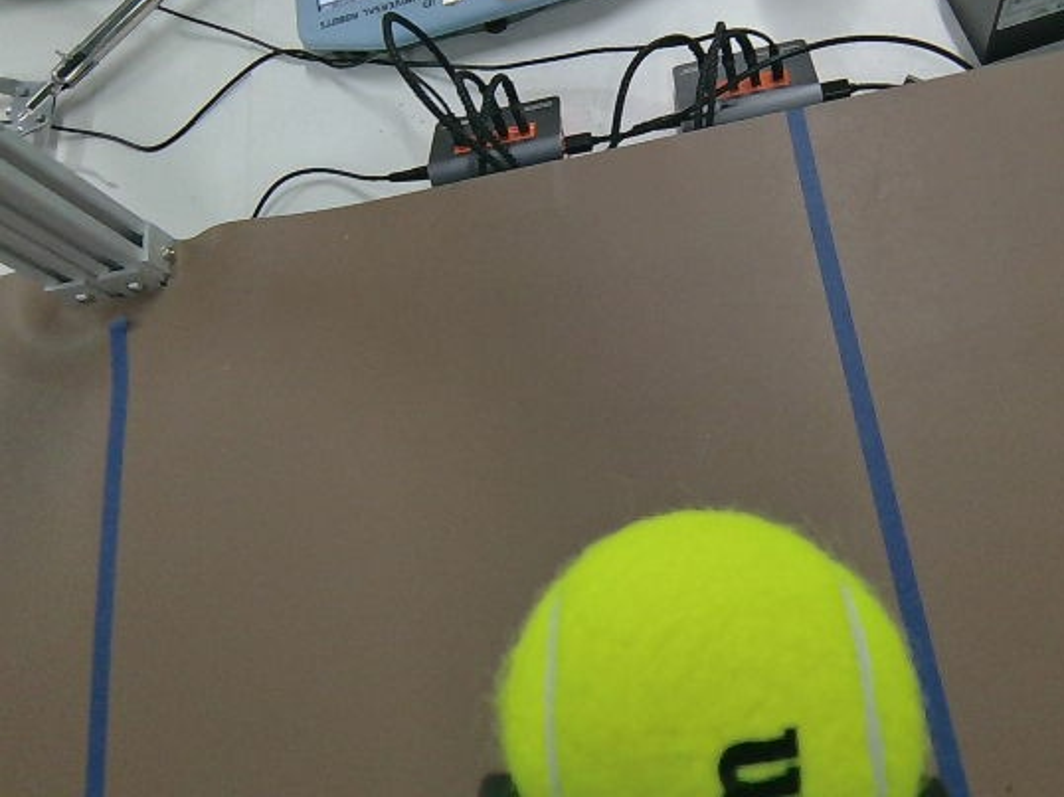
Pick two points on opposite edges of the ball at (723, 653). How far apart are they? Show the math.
Real size ≈ 6.3 cm
Endpoints: (509, 653), (906, 653)
Apparent size = 906 − 509 = 397 px
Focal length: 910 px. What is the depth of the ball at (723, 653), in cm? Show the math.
Distance = focal length × real size / apparent size = 910 × 6.3 / 397 = 14.4 cm
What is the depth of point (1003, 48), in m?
0.603
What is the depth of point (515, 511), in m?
0.452
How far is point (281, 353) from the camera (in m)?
0.508
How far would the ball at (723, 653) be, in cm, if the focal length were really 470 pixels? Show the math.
Distance = focal length × real size / apparent size = 470 × 6.3 / 397 = 7.5 cm
